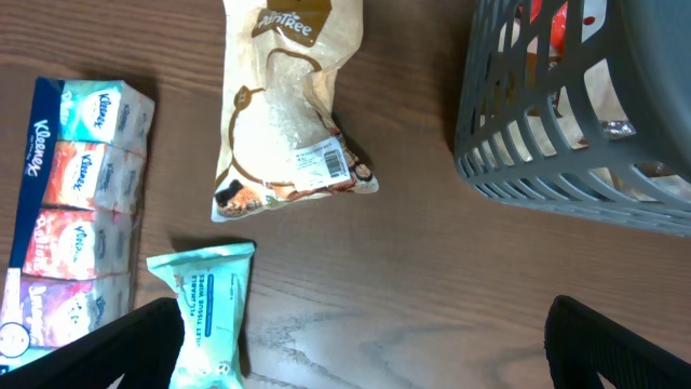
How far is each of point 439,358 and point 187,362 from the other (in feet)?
0.737

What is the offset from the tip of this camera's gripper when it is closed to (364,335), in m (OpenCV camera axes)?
(0.017, 0.099, 0.237)

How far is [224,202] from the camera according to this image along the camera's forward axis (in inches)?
12.83

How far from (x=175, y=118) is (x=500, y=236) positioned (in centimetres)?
33.9

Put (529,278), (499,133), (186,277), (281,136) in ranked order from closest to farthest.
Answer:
1. (499,133)
2. (186,277)
3. (281,136)
4. (529,278)

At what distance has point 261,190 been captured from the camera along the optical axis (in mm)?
318

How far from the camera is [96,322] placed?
0.276 meters

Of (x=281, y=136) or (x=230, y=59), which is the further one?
(x=230, y=59)

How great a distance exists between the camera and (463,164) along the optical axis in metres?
0.303

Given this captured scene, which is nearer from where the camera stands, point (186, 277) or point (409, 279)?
point (186, 277)

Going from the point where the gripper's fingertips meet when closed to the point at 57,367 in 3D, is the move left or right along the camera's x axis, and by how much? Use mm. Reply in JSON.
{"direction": "left", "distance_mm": 51}

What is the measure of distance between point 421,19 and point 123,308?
15.69 inches

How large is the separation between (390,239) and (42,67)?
38.0 centimetres

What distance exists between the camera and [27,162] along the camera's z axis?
0.899ft

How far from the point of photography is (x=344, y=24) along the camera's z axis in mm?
310

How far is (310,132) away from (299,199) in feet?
0.201

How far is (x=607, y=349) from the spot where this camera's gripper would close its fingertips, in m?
0.058

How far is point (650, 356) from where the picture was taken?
0.197 ft

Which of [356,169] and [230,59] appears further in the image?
[230,59]

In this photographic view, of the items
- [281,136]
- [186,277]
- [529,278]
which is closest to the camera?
[186,277]

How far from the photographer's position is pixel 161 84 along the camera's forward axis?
344 millimetres

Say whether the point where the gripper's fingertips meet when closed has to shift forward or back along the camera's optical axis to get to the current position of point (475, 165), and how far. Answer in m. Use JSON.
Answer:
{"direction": "forward", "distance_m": 0.169}

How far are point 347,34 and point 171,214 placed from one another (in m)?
0.234

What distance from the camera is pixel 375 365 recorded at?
1.083 feet

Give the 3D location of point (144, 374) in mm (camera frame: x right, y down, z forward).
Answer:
(-50, 44, 86)

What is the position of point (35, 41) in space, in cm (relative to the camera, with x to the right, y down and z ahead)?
(-30.8, -15.1, 34.2)

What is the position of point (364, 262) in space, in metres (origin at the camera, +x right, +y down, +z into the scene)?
(0.016, 0.064, 0.337)
